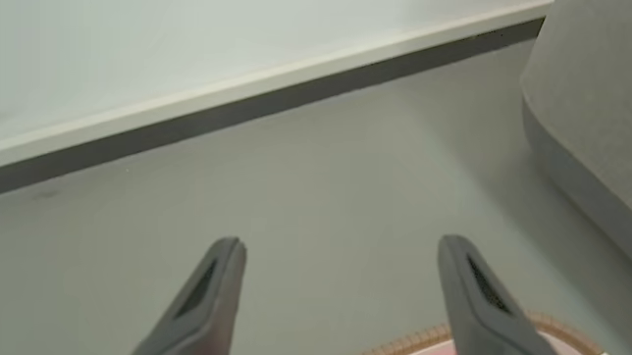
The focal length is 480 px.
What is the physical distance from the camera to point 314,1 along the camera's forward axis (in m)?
0.58

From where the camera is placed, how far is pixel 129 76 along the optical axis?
0.55 m

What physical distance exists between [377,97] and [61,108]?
0.41 meters

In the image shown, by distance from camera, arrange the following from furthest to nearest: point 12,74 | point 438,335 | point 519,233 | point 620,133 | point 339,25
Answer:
1. point 339,25
2. point 519,233
3. point 12,74
4. point 620,133
5. point 438,335

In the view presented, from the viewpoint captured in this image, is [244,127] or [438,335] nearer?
[438,335]

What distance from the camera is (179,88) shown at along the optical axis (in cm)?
58.6

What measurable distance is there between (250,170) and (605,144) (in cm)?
39.0

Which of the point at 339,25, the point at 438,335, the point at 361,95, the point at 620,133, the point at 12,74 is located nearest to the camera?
the point at 438,335

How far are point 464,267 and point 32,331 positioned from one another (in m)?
0.50

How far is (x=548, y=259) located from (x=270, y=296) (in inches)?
12.35

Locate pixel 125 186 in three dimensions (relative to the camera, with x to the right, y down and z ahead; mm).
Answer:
(-230, 12, 584)

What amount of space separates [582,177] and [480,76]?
298mm

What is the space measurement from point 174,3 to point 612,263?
55.8cm

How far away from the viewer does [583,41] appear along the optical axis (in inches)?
17.33

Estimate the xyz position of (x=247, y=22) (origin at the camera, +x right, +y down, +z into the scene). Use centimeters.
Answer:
(-7.8, -17.8, 56.5)

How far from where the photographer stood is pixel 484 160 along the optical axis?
2.055 ft

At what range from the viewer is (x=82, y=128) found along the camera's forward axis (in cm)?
55.4

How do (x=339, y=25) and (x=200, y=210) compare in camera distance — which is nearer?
(x=200, y=210)

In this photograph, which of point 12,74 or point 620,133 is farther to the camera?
point 12,74

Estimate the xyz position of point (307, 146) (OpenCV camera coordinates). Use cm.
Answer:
(-1.0, -4.0, 63.3)

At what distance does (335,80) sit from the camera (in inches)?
26.71

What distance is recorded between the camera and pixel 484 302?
82 millimetres

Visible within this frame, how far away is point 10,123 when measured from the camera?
0.52 m
